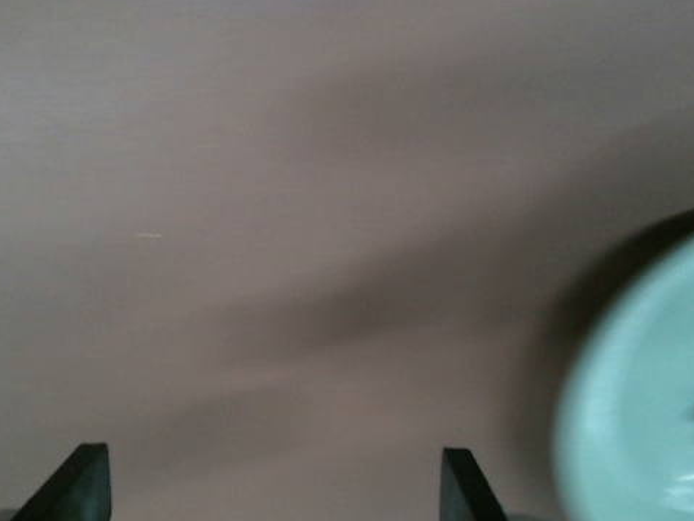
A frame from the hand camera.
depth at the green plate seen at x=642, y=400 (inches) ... 10.0
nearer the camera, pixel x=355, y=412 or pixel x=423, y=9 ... pixel x=423, y=9
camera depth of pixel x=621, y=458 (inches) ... 10.2
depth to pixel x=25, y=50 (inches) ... 8.0
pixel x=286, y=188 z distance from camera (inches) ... 8.8
